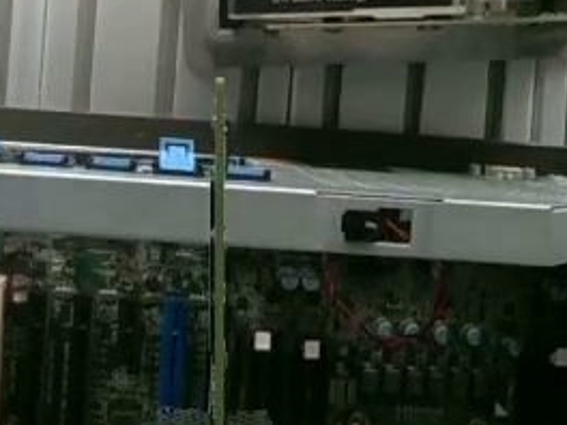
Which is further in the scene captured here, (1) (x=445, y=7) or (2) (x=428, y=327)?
(2) (x=428, y=327)

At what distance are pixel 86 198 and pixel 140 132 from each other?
157mm

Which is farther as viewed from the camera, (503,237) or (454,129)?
(454,129)

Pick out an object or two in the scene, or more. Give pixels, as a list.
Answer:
- ram (220, 282)

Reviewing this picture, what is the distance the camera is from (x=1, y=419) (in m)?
0.38

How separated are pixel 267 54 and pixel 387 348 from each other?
0.479 feet

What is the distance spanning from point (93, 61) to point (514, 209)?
0.709 ft

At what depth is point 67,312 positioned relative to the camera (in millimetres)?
379

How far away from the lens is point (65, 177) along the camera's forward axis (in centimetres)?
22.8

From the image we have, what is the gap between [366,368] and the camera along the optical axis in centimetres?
40.0

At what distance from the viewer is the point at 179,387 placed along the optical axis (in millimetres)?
384

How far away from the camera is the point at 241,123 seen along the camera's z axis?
1.307 feet

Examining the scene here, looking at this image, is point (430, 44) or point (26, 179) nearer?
point (26, 179)

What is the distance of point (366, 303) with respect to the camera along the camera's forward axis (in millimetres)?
400

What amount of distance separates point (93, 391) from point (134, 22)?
171 millimetres

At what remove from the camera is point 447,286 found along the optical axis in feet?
1.33

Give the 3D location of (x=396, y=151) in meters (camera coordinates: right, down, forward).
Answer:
(0.052, -0.029, 0.403)

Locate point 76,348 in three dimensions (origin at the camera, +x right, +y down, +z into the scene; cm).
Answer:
(-9.4, 6.1, 38.1)
